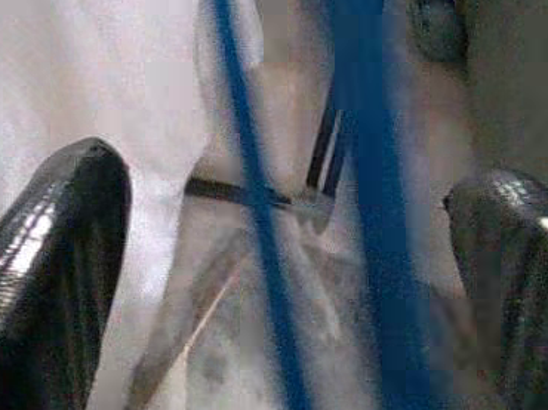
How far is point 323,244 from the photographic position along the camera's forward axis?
2.825 feet

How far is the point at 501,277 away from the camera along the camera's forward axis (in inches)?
3.38

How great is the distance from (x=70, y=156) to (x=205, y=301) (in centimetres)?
73.0

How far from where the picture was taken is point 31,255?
66 mm

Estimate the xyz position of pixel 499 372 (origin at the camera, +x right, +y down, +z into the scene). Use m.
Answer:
(0.032, 0.023, 0.088)

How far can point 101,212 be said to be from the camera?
0.083m

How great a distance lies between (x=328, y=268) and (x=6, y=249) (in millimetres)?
791

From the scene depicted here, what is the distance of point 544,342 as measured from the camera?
76mm

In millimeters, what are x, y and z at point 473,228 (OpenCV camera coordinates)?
(30, 4, 94)

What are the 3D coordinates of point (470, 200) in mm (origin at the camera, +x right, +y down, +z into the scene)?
(31, -1, 97)

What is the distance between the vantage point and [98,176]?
85 millimetres

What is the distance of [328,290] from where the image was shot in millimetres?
832

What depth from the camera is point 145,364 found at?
2.481ft

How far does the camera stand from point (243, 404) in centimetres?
75.0
